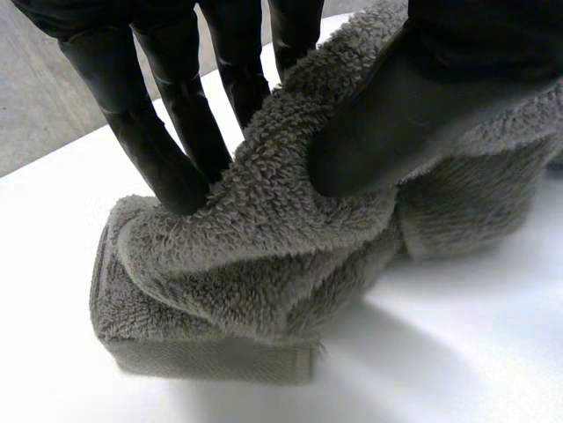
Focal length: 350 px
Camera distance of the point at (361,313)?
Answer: 11.4 inches
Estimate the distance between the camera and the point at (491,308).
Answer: 11.2 inches
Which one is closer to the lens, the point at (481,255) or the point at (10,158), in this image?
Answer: The point at (481,255)
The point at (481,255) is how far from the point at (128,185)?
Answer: 16.6 inches
